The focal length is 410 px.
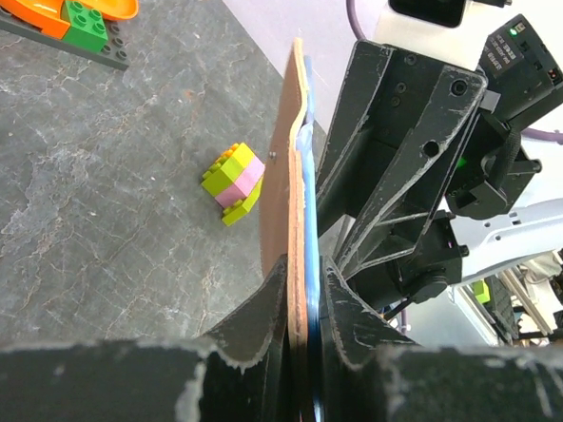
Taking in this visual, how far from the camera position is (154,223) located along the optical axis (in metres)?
0.352

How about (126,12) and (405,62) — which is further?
(126,12)

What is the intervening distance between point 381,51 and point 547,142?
221 millimetres

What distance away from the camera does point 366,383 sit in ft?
0.104

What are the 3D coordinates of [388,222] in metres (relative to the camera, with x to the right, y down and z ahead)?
(0.054, 0.006, 0.204)

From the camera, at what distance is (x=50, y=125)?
0.324 meters

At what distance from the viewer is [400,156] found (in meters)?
0.195

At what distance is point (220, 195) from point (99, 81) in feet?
0.489

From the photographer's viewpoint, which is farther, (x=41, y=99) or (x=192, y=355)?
(x=41, y=99)

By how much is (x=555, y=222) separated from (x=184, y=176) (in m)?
0.382

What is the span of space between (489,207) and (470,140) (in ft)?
0.193

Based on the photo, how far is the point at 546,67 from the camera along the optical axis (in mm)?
244

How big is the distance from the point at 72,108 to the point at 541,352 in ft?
1.248

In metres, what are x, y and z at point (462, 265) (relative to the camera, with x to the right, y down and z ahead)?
(0.197, 0.059, 0.433)

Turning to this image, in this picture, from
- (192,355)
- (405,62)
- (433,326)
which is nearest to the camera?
(192,355)

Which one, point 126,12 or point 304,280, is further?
point 126,12

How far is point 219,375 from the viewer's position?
3.8 cm

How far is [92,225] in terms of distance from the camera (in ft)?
1.018

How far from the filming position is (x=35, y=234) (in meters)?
0.277

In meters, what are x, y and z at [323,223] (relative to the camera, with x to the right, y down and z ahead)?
(0.022, 0.007, 0.213)

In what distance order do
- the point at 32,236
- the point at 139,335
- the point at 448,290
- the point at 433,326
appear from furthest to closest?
the point at 448,290 > the point at 433,326 > the point at 139,335 > the point at 32,236

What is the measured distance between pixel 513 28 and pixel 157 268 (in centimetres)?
30.5

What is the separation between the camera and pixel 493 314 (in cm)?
92.7
